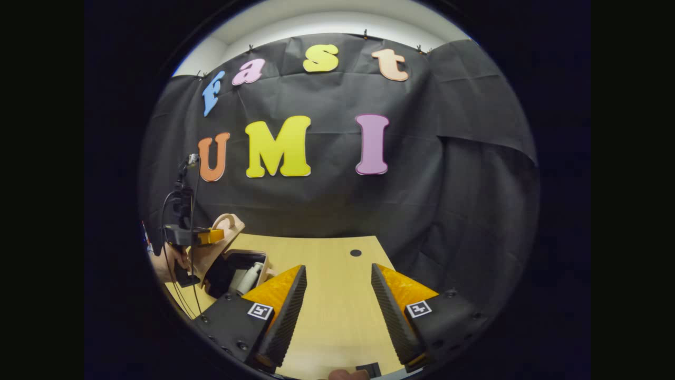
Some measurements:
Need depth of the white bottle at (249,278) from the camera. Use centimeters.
45.6
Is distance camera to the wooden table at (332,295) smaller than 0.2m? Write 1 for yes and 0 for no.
0
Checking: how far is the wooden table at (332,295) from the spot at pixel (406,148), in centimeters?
83.4
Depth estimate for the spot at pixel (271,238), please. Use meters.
0.848
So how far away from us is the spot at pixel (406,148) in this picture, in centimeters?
79.8
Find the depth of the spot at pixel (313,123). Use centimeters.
71.6
